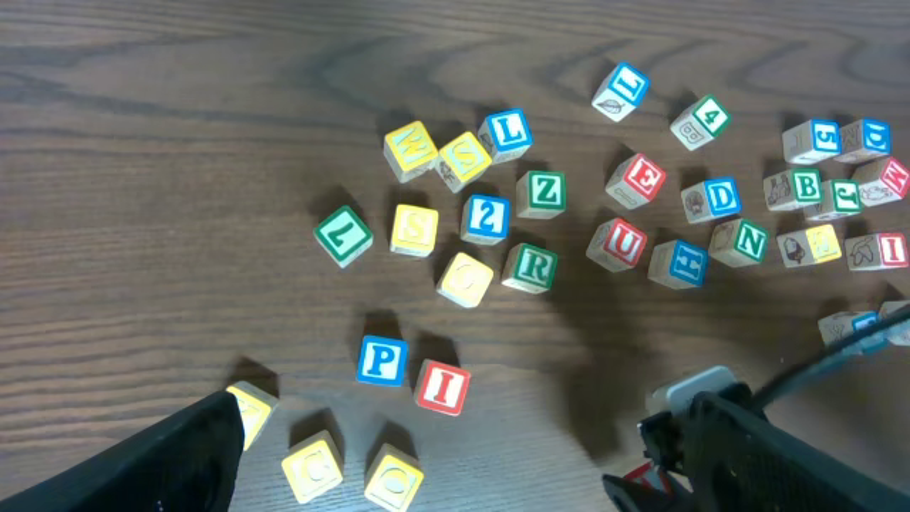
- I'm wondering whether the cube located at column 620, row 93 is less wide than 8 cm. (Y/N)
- Y
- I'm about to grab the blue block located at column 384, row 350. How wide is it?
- It measures about 3.1 cm.
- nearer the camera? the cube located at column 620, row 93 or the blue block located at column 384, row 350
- The closer one is the blue block.
